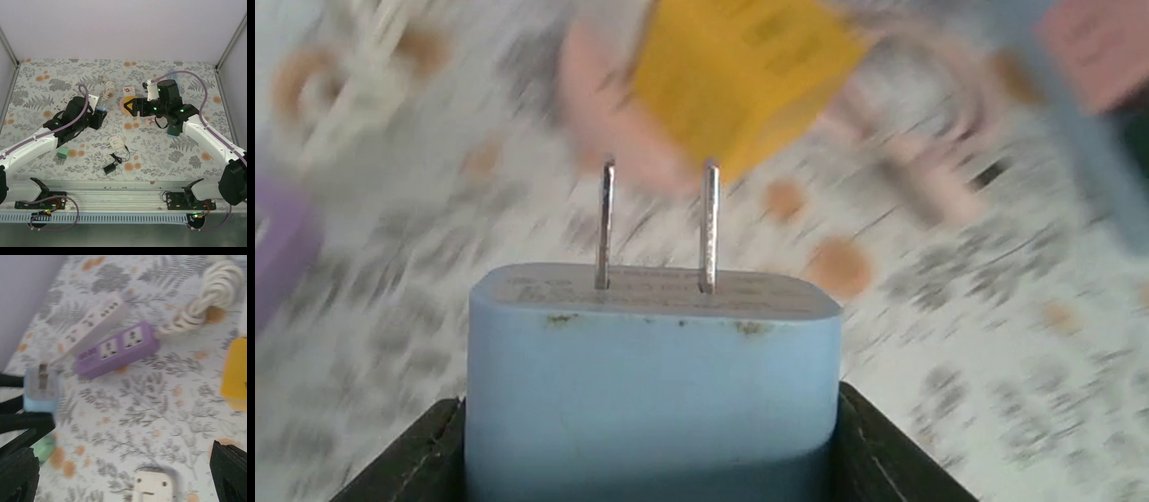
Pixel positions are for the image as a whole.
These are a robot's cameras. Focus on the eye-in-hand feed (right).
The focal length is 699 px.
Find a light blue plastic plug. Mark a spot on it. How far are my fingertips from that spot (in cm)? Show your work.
Where the fingertips would meet: at (639, 429), depth ≈ 9.5 cm
Light blue plastic plug: at (649, 356), depth ≈ 7.1 cm
Ahead = object depth - fingertip depth = 7.1 - 9.5 = -2.4 cm
Right of the fingertips ≈ 0.1 cm
Down from the fingertips ≈ -1.6 cm
Total distance = sqrt(ahead^2 + right^2 + down^2) = sqrt((-2.4)^2 + 0.1^2 + (-1.6)^2) = 2.9 cm
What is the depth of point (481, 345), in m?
0.073
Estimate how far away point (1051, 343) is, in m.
0.309
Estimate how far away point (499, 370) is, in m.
0.071
